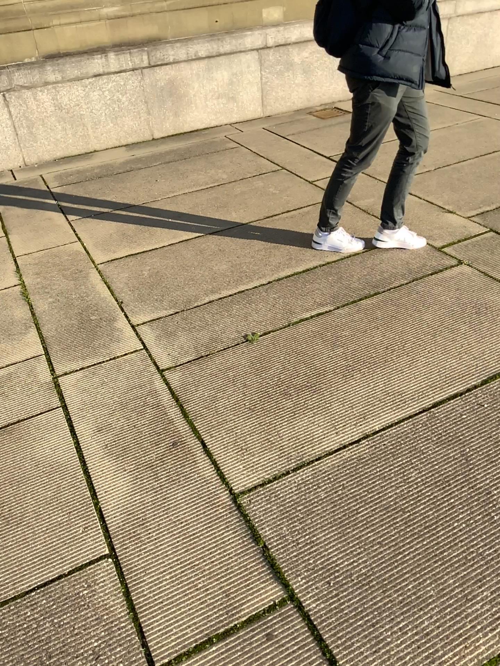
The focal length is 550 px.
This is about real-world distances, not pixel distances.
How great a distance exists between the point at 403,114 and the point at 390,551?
207 centimetres

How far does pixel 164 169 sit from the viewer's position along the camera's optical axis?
4512 millimetres

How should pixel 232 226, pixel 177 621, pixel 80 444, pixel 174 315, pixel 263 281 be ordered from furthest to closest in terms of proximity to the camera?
1. pixel 232 226
2. pixel 263 281
3. pixel 174 315
4. pixel 80 444
5. pixel 177 621

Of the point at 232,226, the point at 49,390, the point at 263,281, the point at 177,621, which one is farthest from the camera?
the point at 232,226

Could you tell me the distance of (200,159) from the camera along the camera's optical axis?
4695 millimetres

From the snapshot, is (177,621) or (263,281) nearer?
(177,621)

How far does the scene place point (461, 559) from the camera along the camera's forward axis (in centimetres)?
152

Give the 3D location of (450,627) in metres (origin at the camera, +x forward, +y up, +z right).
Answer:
(1.37, -0.75, 0.50)

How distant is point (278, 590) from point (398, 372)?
1032mm

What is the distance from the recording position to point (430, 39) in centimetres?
245

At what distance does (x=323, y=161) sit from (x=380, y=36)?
2.03 meters

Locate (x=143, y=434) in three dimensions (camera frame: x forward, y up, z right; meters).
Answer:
(2.02, -0.40, -0.39)

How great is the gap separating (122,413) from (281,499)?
73 cm

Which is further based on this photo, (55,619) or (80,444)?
(80,444)

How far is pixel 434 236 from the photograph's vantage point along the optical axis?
316 cm

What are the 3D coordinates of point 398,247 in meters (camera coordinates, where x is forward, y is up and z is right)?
(3.06, 0.44, 0.83)

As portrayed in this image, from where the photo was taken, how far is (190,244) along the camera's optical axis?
3.33 meters

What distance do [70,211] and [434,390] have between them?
287cm

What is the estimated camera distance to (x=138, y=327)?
102 inches

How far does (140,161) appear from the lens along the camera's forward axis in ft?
15.7

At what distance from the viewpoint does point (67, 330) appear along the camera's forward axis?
262cm

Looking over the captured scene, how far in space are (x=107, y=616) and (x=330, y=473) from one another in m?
0.79

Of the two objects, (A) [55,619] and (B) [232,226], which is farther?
(B) [232,226]
